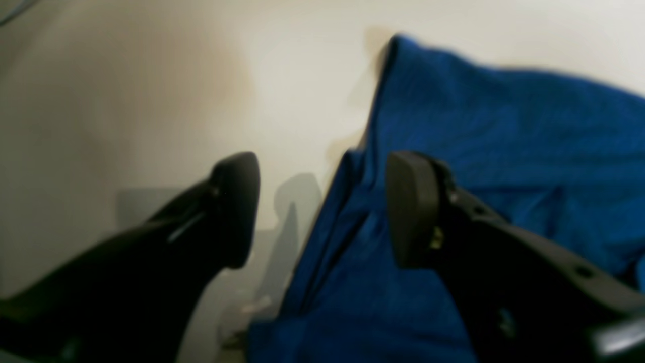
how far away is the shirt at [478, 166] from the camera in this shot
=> 19.7 cm
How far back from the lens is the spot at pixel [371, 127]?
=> 19.3 cm
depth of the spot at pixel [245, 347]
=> 19.6 cm
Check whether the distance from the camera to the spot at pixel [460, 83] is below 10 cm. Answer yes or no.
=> no
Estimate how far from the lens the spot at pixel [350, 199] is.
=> 19.5 cm
